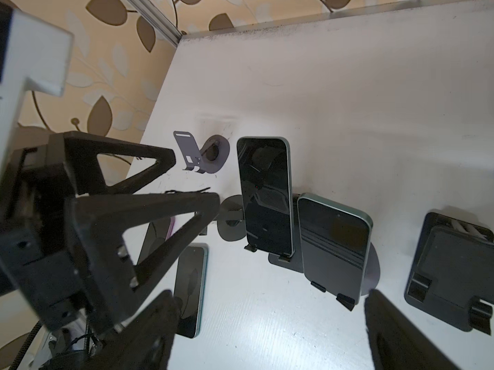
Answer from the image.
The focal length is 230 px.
**Question:** Would the gripper still be short of the phone located at (x=263, y=153) after advancing 110 mm in the direction it points?
[A] Yes [B] No
**Answer:** A

